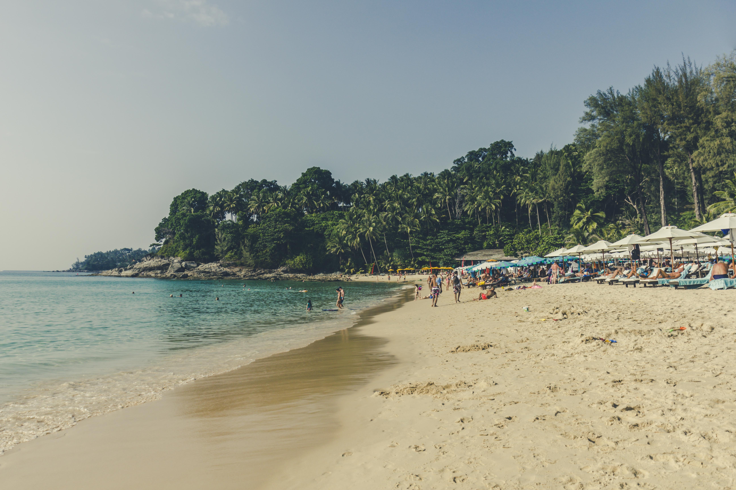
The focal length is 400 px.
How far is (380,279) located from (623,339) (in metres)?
57.6

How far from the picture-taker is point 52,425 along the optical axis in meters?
6.06

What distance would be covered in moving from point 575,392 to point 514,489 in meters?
2.64

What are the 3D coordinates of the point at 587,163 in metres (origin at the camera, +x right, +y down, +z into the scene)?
(24.62, -9.15, 44.41)

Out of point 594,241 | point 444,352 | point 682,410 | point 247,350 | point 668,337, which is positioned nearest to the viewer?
point 682,410

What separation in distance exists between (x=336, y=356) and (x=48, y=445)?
611cm

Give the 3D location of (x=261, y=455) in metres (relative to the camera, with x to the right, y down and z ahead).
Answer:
(-1.21, 2.41, 4.52)

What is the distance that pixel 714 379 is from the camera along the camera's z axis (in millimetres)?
5113

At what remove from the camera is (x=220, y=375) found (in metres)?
8.96

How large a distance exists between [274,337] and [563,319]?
9.81 metres

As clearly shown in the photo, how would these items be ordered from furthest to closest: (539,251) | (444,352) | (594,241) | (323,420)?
(539,251) → (594,241) → (444,352) → (323,420)

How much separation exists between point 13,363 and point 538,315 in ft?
52.1

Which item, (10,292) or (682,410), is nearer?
(682,410)

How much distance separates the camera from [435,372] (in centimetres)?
743

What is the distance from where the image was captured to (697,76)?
3634 cm

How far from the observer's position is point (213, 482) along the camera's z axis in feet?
13.1

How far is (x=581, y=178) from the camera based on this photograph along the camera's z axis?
6538cm

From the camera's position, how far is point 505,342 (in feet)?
31.1

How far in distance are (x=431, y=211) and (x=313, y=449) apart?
226ft

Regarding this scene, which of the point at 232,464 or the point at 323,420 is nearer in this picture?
the point at 232,464

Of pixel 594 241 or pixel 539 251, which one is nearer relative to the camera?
pixel 594 241

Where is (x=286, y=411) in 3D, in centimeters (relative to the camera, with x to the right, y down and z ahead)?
(-124, 254, 604)

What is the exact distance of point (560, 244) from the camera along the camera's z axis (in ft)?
185
